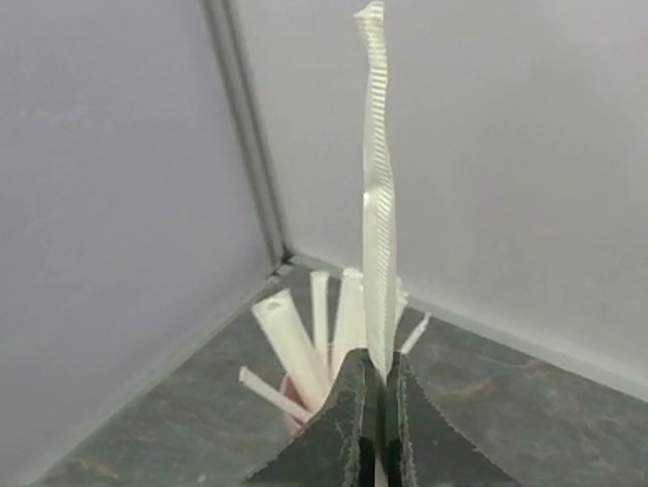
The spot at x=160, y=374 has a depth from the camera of 32.4 in.
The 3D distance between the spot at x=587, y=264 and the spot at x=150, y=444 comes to 20.3 in.
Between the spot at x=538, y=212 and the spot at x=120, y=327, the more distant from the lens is the spot at x=120, y=327.
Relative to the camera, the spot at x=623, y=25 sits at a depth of 20.5 in.
